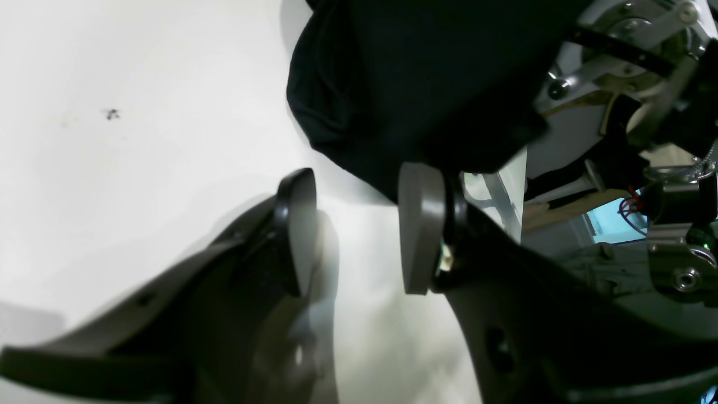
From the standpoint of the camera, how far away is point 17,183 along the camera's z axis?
9.0 cm

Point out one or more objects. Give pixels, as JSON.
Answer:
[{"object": "T-shirt", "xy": [405, 83]}]
